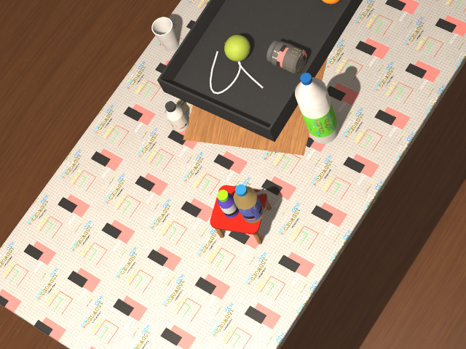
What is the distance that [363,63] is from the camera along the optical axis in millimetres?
3614

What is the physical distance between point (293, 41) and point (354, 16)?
7.80 inches

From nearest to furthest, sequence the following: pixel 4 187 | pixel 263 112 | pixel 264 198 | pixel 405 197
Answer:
pixel 264 198
pixel 263 112
pixel 405 197
pixel 4 187

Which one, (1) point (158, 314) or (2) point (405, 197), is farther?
(2) point (405, 197)

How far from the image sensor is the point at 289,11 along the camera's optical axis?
147.43 inches

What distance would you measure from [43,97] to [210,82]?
3.582 ft

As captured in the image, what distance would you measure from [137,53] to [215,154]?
1092mm

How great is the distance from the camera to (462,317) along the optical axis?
3.87 m

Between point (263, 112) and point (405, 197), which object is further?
point (405, 197)

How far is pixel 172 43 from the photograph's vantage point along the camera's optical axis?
3745mm

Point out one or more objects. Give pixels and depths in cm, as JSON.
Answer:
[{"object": "jar", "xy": [286, 56], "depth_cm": 359.5}, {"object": "cup", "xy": [165, 33], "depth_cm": 368.3}]

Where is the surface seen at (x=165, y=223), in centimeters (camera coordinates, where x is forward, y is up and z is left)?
(353.8, -14.2, 19.4)

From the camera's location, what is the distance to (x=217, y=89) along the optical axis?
12.091 feet

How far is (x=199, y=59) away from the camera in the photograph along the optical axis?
12.290ft

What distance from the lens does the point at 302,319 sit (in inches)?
156.82

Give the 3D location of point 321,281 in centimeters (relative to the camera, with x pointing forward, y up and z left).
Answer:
(337.0, -29.5, -24.3)

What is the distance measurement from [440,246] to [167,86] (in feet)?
3.45

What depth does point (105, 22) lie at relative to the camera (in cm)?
466.4
